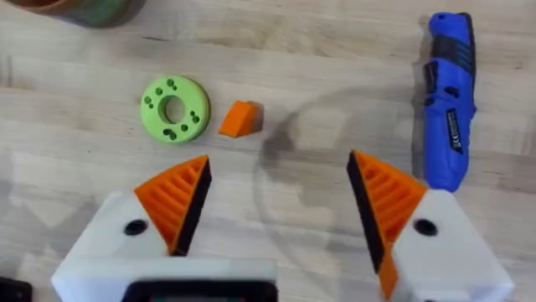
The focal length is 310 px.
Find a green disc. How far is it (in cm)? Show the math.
Location: (177, 132)
Edges: (141, 109), (208, 109)
Size in pixels = 208 − 141 = 67 px
True size ≈ 9.1 cm
Depth = focal length × true size / size in pixels = 310 × 9.1 / 67 = 42.1 cm
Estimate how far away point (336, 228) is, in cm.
40.6
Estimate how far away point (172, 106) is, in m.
0.417
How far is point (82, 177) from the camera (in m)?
0.442
